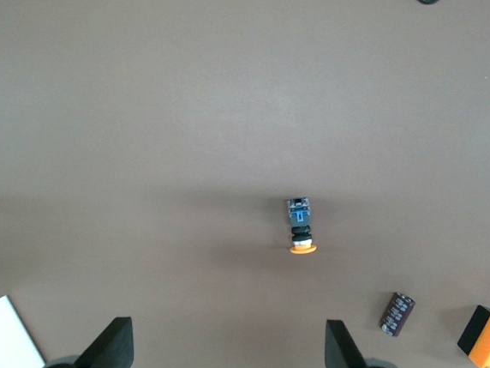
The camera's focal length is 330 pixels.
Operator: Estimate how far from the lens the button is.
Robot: 48.2 centimetres
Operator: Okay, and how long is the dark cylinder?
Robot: 6.7 centimetres
